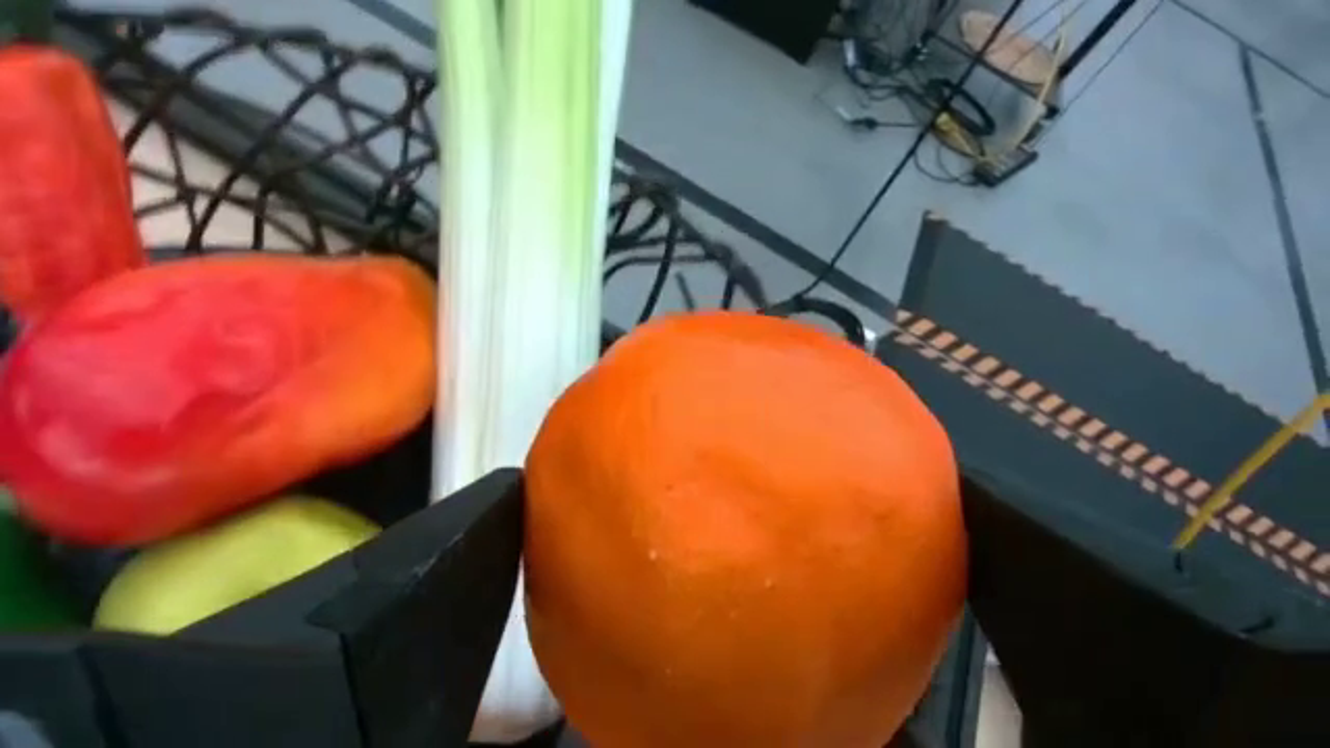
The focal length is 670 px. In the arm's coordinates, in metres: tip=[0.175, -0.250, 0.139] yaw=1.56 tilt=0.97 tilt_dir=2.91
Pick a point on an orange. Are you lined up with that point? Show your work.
Orange: at (745, 530)
Going straight down, the gripper lands at: (732, 491)
Offset right in the image ≈ -0.009 m
Offset up in the image ≈ -0.015 m
Image right, in the arm's axes = (cos(yaw), sin(yaw)) = (cos(1.56), sin(1.56)) = (0.011, 1.000)
Image up, in the arm's axes = (-sin(yaw), cos(yaw)) = (-1.000, 0.011)
Move = offset right * image right + offset up * image up = -0.009 * (0.011, 1.000) + (-0.015) * (-1.000, 0.011) = (0.015, -0.009) m
New position = tip + move = (0.175, -0.250) + (0.015, -0.009) = (0.190, -0.259) m
Distance to move = sqrt(0.015^2 + (-0.009)^2) = 0.017 m
Lined up (within 0.02 m)? 0.017 < 0.02, so yes
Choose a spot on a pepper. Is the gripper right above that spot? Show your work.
Pepper: at (223, 372)
Going straight down, the gripper lands at: (732, 491)
Offset right in the image ≈ -0.095 m
Offset up in the image ≈ 0.034 m
Image right, in the arm's axes = (cos(yaw), sin(yaw)) = (cos(1.56), sin(1.56)) = (0.011, 1.000)
Image up, in the arm's axes = (-sin(yaw), cos(yaw)) = (-1.000, 0.011)
Move = offset right * image right + offset up * image up = -0.095 * (0.011, 1.000) + 0.034 * (-1.000, 0.011) = (-0.035, -0.095) m
New position = tip + move = (0.175, -0.250) + (-0.035, -0.095) = (0.140, -0.345) m
Distance to move = sqrt((-0.035)^2 + (-0.095)^2) = 0.101 m
Lined up (within 0.02 m)? 0.101 >= 0.02, so no
